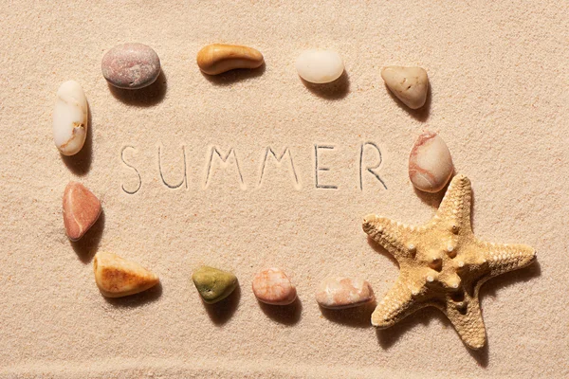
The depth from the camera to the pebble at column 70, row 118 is 0.498 m.
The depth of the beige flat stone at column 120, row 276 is 0.493 m.
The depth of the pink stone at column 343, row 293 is 0.489 m.
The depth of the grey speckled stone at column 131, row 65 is 0.494 m.
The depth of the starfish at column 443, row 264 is 0.482 m.
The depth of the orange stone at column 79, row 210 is 0.495 m.
